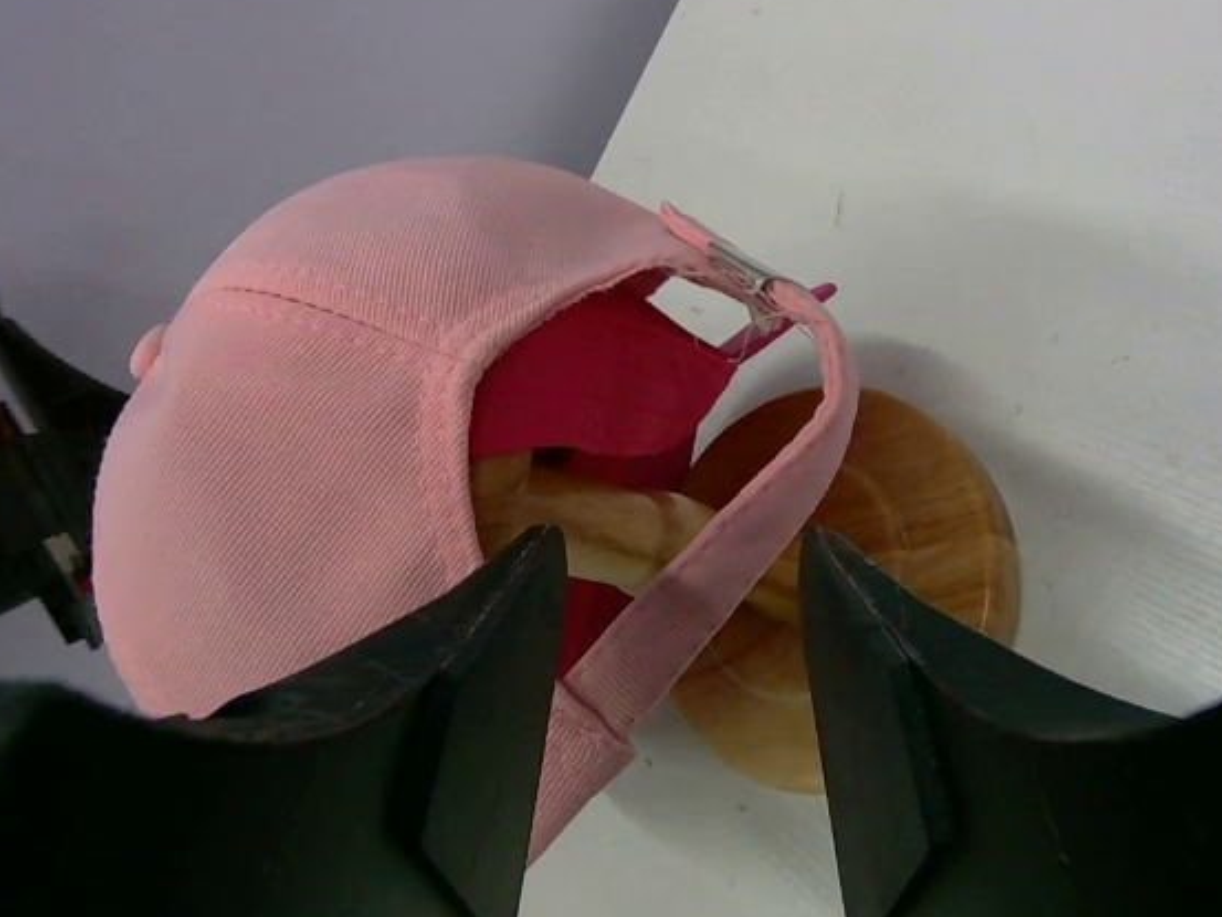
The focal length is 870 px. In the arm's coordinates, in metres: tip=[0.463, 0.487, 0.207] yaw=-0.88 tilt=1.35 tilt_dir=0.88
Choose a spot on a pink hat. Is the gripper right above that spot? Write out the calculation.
Pink hat: pixel (281, 509)
Where the gripper would land: (1055, 659)
Offset right in the picture ≈ -0.062 m
Offset up in the picture ≈ 0.007 m
Picture right, in the arm's axes = (cos(yaw), sin(yaw)) = (cos(-0.88), sin(-0.88)) = (0.637, -0.771)
Picture up, in the arm's axes = (-sin(yaw), cos(yaw)) = (0.771, 0.637)
Move = offset right * picture right + offset up * picture up = -0.062 * (0.637, -0.771) + 0.007 * (0.771, 0.637) = (-0.034, 0.052) m
New position = tip + move = (0.463, 0.487) + (-0.034, 0.052) = (0.429, 0.539) m
Length of the move = sqrt((-0.034)^2 + 0.052^2) = 0.062 m
Lined up (within 0.02 m)? 0.062 >= 0.02, so no
